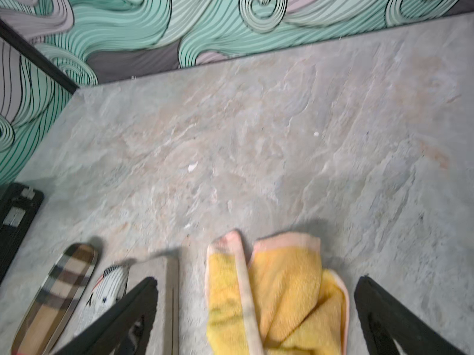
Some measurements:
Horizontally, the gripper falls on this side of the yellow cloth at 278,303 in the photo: left
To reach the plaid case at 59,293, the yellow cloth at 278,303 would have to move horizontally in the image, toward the left.
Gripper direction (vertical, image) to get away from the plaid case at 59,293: up.
